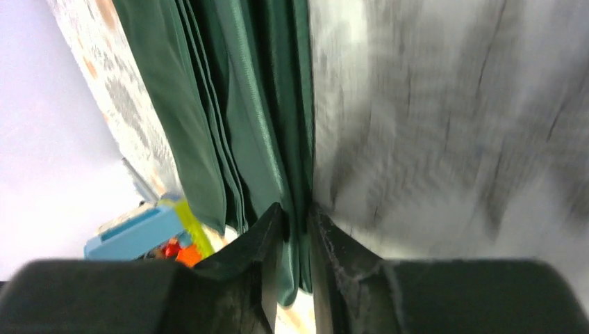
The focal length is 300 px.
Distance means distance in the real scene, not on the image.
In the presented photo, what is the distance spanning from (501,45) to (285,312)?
27.6cm

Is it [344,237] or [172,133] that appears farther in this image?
[172,133]

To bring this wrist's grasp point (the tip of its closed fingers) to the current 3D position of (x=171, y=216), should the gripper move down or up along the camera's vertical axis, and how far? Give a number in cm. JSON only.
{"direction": "down", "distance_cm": 3.8}

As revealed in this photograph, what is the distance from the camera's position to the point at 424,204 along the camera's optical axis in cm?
9.8

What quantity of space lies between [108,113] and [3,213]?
1.111ft

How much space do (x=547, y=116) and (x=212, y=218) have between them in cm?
23.2

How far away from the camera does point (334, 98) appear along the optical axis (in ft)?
0.35

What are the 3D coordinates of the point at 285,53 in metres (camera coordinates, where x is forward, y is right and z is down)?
(0.106, -0.004, -0.041)

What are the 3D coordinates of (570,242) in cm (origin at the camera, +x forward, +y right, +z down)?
(7.0, 6.4, 1.7)

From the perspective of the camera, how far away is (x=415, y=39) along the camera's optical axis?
7.5 cm

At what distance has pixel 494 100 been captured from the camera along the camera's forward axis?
0.07 m

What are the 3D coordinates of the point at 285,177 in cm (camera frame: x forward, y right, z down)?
(13.5, -0.5, 0.3)

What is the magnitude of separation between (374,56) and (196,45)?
0.10m

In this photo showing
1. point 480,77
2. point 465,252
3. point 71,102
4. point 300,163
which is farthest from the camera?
point 71,102

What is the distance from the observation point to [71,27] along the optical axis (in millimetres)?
445

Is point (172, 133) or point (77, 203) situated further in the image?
point (77, 203)

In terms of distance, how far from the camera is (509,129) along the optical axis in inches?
2.70

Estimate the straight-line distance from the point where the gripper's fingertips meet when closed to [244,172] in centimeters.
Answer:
4.1

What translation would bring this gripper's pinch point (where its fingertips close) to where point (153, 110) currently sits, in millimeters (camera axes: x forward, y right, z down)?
(158, -147, -80)

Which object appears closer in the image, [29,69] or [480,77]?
[480,77]

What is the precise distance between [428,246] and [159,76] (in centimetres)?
18.6

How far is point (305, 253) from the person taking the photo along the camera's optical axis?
0.506ft

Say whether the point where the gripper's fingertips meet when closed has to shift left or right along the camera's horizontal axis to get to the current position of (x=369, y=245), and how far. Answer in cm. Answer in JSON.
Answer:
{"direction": "right", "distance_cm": 3.2}

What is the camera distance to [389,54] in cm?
8.2

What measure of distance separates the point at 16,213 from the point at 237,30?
82.1 centimetres

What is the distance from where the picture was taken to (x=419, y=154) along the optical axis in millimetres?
90

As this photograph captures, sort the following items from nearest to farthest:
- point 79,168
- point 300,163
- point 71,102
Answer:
1. point 300,163
2. point 71,102
3. point 79,168
